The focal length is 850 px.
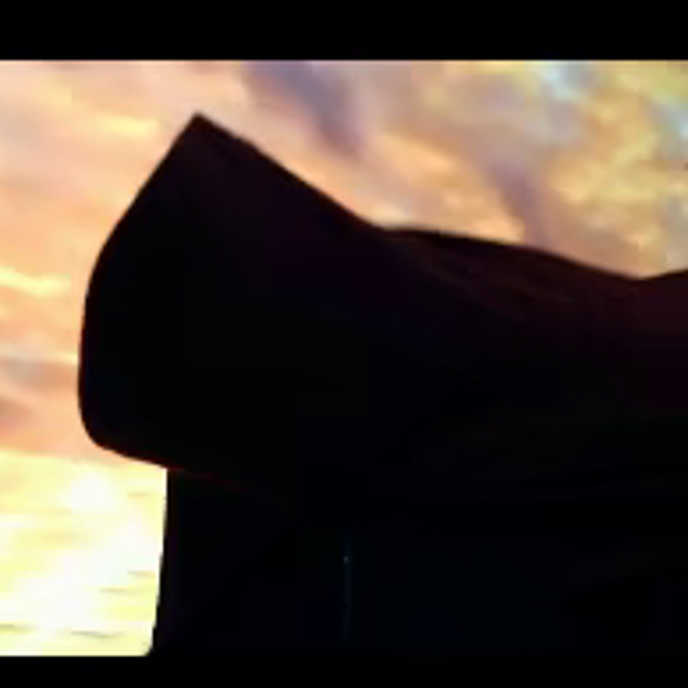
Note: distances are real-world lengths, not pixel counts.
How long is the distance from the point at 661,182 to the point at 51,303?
0.238 metres

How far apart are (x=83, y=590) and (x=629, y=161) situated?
258mm

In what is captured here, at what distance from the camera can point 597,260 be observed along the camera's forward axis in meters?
0.337

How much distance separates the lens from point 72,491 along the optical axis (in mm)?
272

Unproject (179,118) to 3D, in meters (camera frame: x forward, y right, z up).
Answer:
(0.277, -0.053, 0.073)

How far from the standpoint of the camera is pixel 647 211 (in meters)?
0.343

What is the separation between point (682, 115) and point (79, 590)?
0.290 metres

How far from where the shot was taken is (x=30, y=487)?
26.8cm

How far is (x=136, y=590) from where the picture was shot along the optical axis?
0.918 feet

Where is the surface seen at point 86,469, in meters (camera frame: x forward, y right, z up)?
(0.273, -0.083, -0.041)

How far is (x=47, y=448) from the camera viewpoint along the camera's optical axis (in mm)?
269

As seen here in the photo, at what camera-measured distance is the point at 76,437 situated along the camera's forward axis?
0.272 m

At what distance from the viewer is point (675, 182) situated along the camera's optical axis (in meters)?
0.347

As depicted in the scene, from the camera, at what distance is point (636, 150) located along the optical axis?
340 millimetres

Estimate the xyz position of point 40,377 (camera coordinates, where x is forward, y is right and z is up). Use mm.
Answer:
(268, -96, -11)

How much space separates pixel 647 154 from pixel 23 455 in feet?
0.849

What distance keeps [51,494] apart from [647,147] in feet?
0.847
